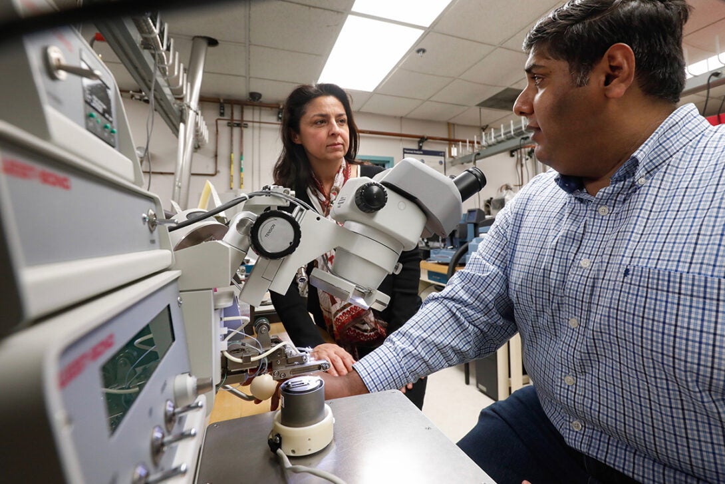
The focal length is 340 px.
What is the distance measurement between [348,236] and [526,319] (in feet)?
1.96

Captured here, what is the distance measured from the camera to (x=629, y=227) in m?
0.70

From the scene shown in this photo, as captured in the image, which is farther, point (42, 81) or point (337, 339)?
point (337, 339)

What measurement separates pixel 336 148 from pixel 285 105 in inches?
11.4

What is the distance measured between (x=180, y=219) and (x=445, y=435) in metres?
0.62

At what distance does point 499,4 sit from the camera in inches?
91.8

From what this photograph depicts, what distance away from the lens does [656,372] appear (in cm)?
61

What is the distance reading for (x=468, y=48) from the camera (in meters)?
2.87

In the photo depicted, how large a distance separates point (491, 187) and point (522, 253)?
4698 mm

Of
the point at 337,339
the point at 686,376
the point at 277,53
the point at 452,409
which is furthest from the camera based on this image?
the point at 277,53

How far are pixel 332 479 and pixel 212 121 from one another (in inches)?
161

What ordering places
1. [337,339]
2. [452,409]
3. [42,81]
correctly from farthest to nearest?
[452,409], [337,339], [42,81]

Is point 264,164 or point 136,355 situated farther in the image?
point 264,164

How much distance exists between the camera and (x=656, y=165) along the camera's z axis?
706 millimetres

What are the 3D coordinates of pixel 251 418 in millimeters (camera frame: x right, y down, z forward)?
(-194, 310, 601)

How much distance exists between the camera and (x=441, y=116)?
4609 mm

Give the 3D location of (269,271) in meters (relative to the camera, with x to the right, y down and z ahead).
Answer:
(-0.15, 0.05, 0.56)

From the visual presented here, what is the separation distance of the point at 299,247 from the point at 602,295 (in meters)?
0.62

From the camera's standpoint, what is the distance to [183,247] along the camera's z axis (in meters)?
0.57

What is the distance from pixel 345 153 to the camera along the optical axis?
128 cm

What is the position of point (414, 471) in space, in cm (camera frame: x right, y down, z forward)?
(7, 30, 45)

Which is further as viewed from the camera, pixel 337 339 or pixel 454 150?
pixel 454 150

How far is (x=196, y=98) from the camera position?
2.60 m
